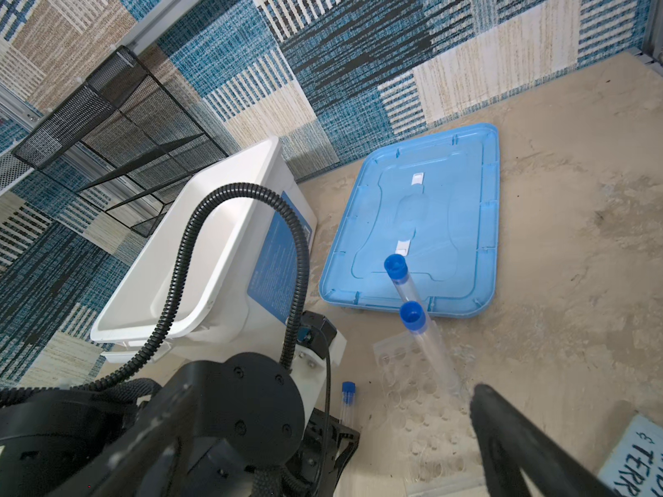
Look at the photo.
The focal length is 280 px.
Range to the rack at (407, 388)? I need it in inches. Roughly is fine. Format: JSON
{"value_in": 12}

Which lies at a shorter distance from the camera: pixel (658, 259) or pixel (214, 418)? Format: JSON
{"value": "pixel (214, 418)"}

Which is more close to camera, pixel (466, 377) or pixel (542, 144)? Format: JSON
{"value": "pixel (466, 377)"}

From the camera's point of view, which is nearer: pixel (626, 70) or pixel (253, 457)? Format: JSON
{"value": "pixel (253, 457)"}

